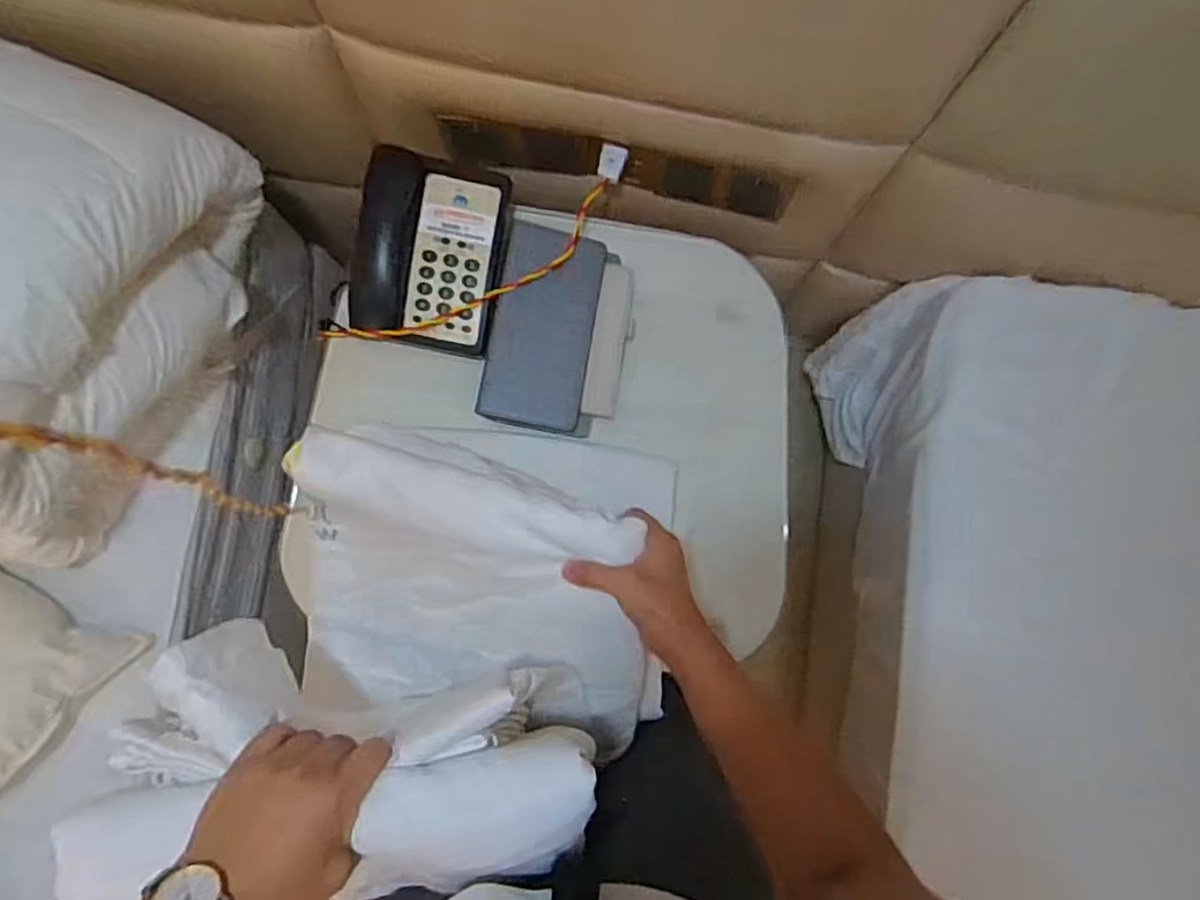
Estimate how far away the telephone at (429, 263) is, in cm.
77.8
